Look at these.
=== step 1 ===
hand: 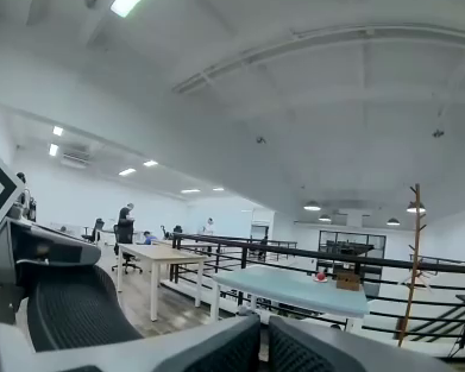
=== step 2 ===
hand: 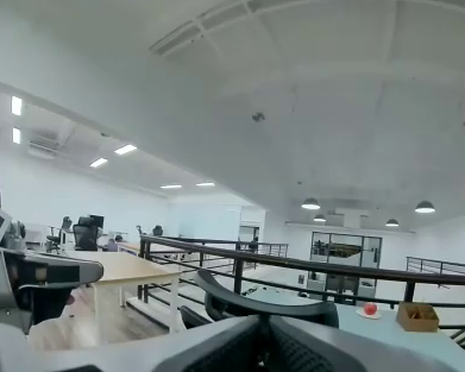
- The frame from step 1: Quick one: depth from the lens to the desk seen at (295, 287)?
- Its depth is about 1.22 m.
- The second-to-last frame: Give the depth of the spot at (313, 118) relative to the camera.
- Roughly 3.77 m.
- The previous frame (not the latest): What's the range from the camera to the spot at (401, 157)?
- It's 3.78 m away.
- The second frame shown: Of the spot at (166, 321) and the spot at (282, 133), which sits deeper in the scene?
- The spot at (282, 133), I'd say.
